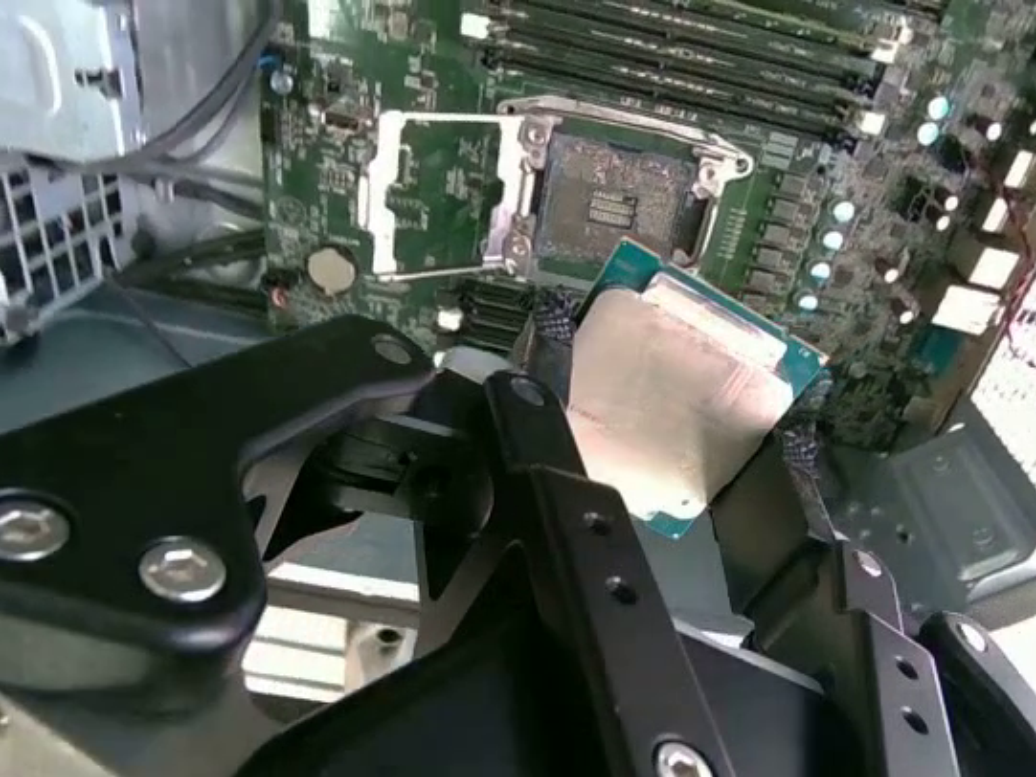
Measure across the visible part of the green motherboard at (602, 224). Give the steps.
True size ≈ 29.3 cm
Edge pixels: (269, 224), (966, 224)
Apparent size = 966 − 269 = 697 px
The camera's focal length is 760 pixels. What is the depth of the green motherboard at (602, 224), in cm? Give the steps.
Distance = focal length × true size / apparent size = 760 × 29.3 / 697 = 31.9 cm
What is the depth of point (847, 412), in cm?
36.9
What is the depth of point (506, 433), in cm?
9.9
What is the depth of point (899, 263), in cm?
32.1
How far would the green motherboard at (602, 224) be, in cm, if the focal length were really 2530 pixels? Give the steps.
Distance = focal length × true size / apparent size = 2530 × 29.3 / 697 = 106.4 cm
